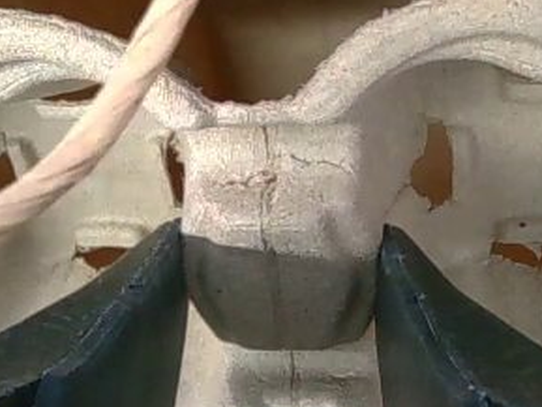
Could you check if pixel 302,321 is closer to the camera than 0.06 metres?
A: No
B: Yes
A
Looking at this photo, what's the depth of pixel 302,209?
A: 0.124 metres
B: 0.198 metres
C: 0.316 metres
A
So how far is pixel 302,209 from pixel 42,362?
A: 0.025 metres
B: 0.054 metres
B
